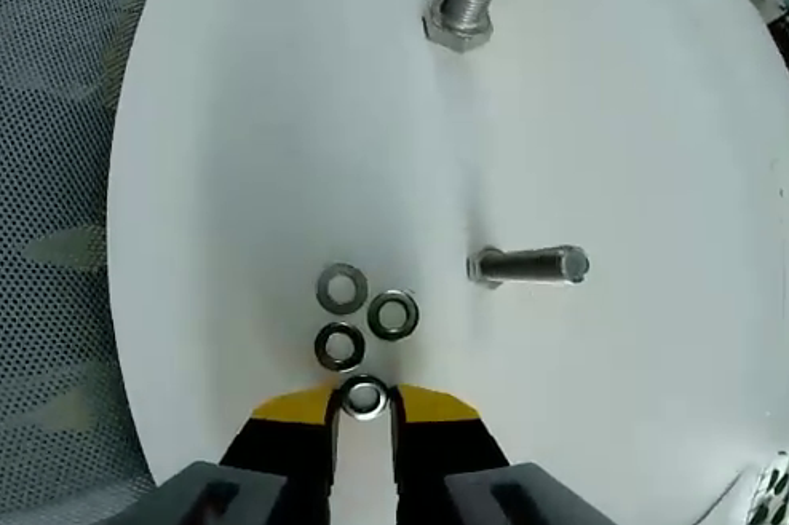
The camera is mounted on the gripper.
the small metal washer at [390, 297] grasp width - 1.9 centimetres
